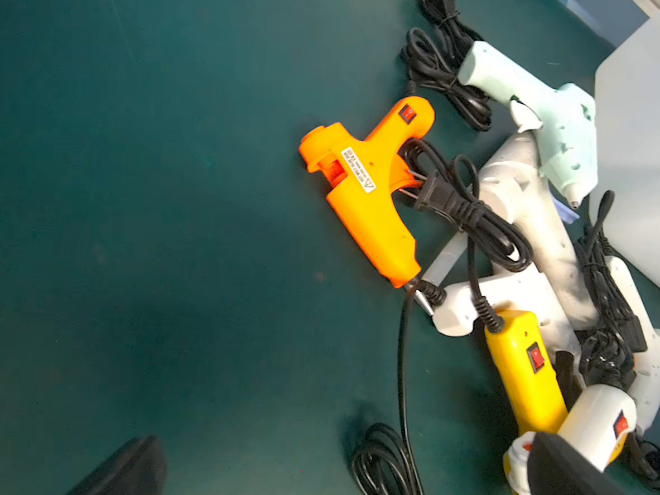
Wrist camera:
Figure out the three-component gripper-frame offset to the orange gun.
Right 0.7 cm; up 1.7 cm; forward 13.9 cm

